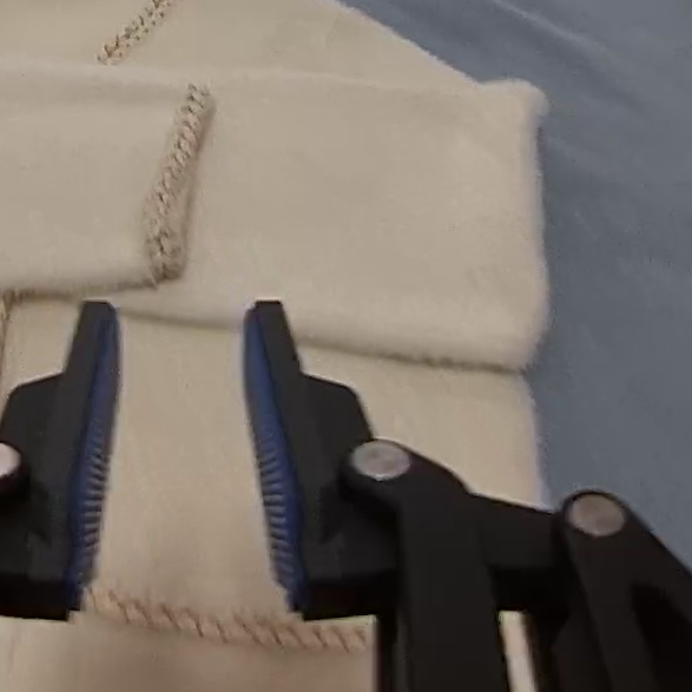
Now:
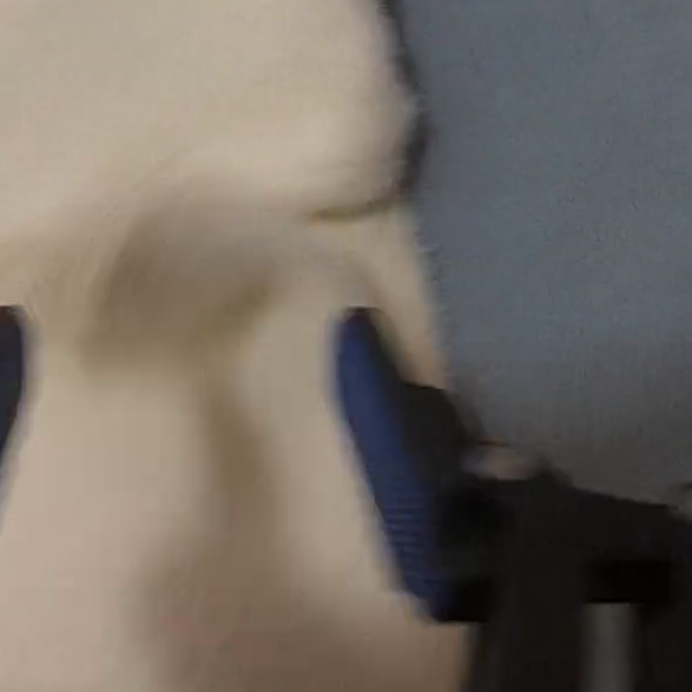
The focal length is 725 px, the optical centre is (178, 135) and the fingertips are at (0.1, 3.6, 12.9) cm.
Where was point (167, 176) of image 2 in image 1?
[394, 314]
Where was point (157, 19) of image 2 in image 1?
[390, 202]
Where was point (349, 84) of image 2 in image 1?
[528, 301]
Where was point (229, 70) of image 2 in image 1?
[447, 261]
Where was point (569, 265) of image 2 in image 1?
[604, 434]
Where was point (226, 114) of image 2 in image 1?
[444, 290]
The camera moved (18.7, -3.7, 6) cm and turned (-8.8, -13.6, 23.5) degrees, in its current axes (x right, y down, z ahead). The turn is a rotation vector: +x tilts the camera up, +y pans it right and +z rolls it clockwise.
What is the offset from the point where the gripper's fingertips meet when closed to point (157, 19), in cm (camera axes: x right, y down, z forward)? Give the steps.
In image 1: (390, 202)
Lens distortion: small
With the camera's turn undone = (390, 202) rotated by (8.8, 13.6, -23.5) degrees = (579, -44)
Parallax in x = 579 - 157 = 422 px
Pixels from centre = 579 - 178 = 401 px
Depth = (focal length × move right - pixels from centre × move ahead) / parallax = (725 × 18.7 - 401 × 6) / 422 = (13557.5 - 2406) / 422 = 11151.5 / 422 = 26.4 cm
Right of the camera = (x - centre x) × depth / focal length = (157 - 178) × 26.4 / 725 = -0.8 cm
Down from the camera = (y - centre y) × depth / focal length = (19 - 135) × 26.4 / 725 = -4.2 cm
Offset = (right, down, depth) - fingertips = (-0.8, -4.2, 26.4) - (0.1, 3.6, 12.9) = (-0.9, -7.8, 13.5) cm
Between the fingers? no
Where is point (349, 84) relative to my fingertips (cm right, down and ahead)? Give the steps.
In image 1: (528, 301)
Lens distortion: too large to triangulate
Estimated depth ≈ 20.4 cm
Right of the camera = (x - centre x) × depth / focal length = (349 - 178) × 20.4 / 725 = 4.8 cm
Down from the camera = (y - centre y) × depth / focal length = (84 - 135) × 20.4 / 725 = -1.4 cm
Offset = (right, down, depth) - fingertips = (4.8, -1.4, 20.4) - (0.1, 3.6, 12.9) = (4.7, -5.0, 7.5) cm
Between the fingers? no
